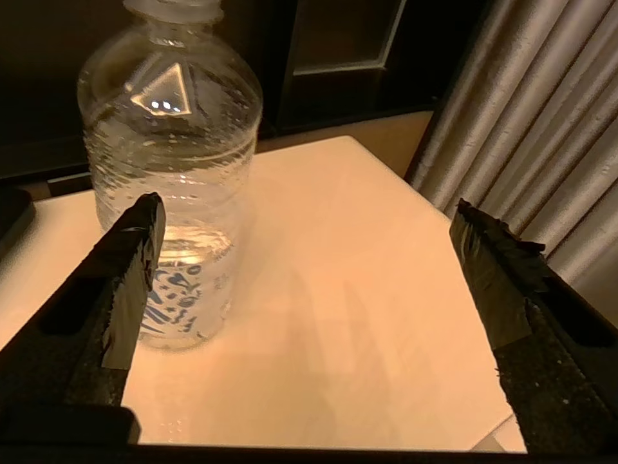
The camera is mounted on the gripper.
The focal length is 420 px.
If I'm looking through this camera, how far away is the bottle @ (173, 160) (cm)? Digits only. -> 14
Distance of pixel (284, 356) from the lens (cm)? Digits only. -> 24
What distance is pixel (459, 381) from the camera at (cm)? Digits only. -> 26
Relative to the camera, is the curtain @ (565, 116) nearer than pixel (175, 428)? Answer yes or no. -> no
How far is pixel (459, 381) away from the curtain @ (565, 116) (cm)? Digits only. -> 51
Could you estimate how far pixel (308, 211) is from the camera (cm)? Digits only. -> 35
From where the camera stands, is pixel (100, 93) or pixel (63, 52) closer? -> pixel (100, 93)
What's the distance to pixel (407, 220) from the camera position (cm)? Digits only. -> 37
